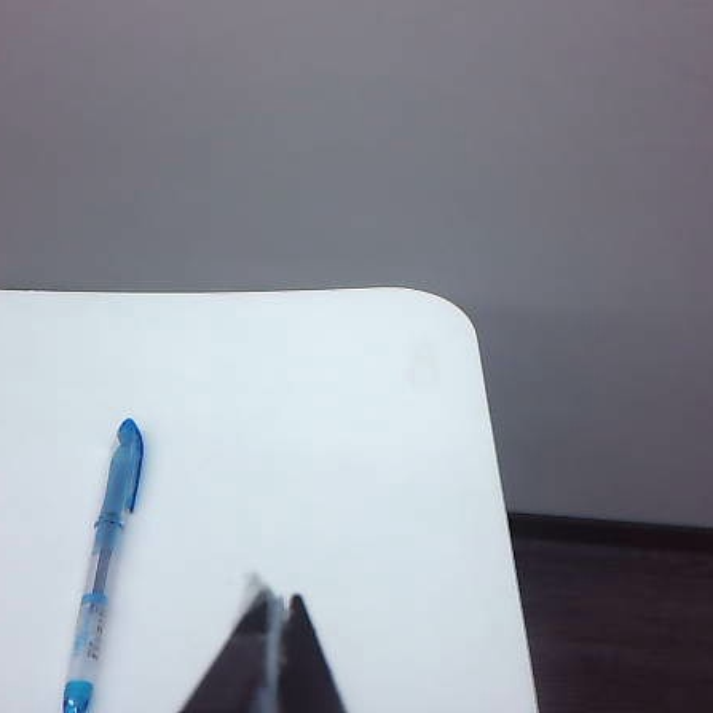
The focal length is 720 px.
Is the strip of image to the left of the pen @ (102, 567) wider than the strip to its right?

No

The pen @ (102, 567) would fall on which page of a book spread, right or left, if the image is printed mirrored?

Right

